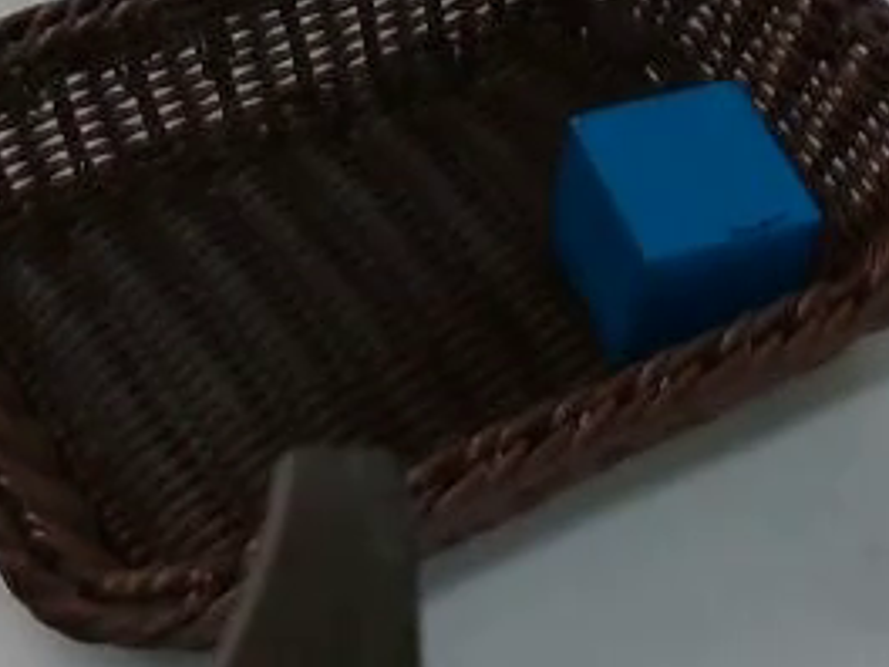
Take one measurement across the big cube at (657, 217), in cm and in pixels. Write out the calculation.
Real span ~ 7.1 cm
Edge pixels: (557, 263), (790, 158)
Span in pixels = sqrt((790 - 557)**2 + (263 - 158)**2) = 256 px
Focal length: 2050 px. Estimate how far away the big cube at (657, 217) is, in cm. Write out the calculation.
Distance from the camera = focal length * real span / span in pixels = 2050 * 7.1 / 256 = 56.9 cm
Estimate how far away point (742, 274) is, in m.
0.532
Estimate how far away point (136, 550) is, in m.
0.519
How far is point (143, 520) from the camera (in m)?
0.526
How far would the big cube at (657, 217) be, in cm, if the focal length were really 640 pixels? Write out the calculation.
Distance from the camera = focal length * real span / span in pixels = 640 * 7.1 / 256 = 17.8 cm
